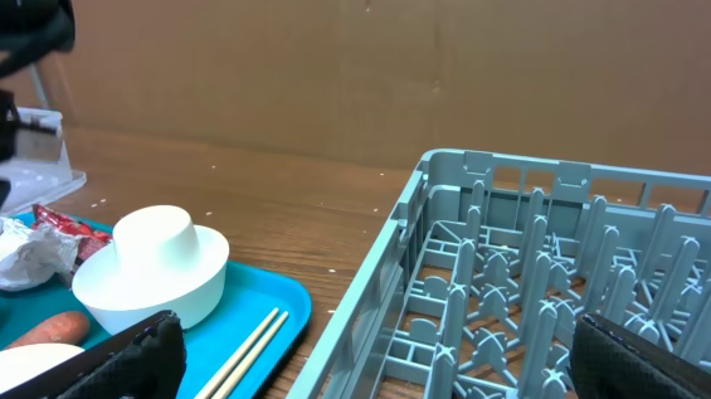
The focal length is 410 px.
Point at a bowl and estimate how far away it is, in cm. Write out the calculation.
Location: (154, 273)
Edge pixels: (114, 240), (205, 317)
Size in the image = sqrt((205 - 114)**2 + (317 - 240)**2) = 119 px
Real size ~ 9.4 cm
Depth = focal length * real size / size in the image = 410 * 9.4 / 119 = 32.4 cm
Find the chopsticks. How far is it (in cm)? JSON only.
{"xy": [249, 350], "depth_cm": 31.9}
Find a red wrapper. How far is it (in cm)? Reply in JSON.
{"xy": [64, 227], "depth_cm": 42.2}
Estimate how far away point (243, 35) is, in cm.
64.4
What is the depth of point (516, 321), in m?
0.351
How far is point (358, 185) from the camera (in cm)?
59.9
